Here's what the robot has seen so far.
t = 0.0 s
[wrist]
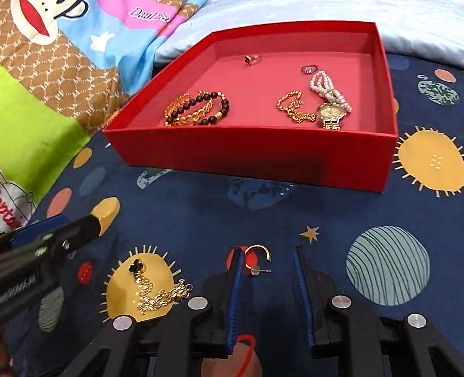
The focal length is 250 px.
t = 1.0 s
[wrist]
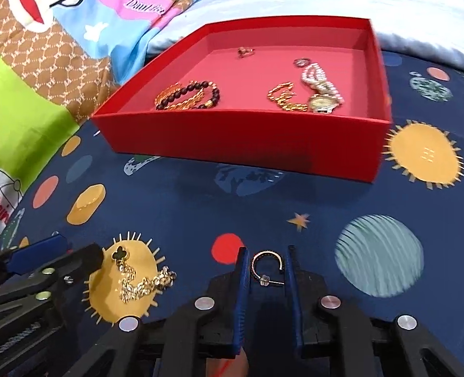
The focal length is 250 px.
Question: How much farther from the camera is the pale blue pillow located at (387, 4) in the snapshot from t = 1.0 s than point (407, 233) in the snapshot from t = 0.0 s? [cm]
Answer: 21.5 cm.

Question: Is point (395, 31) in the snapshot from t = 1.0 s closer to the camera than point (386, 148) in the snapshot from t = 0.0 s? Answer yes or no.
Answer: No.

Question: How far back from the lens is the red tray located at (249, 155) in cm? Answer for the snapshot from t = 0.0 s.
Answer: Approximately 16.1 cm.

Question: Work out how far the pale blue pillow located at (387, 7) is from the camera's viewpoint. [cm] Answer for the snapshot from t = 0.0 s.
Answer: Approximately 31.3 cm.

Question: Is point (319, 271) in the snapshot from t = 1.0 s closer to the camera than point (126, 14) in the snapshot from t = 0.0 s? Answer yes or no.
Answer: Yes.

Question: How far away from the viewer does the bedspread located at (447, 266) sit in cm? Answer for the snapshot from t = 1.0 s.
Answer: Approximately 9.5 cm.

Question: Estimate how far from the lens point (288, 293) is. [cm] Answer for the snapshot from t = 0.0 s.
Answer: Approximately 12.6 cm.

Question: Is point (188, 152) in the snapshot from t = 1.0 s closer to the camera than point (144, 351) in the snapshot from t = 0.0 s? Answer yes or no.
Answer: No.

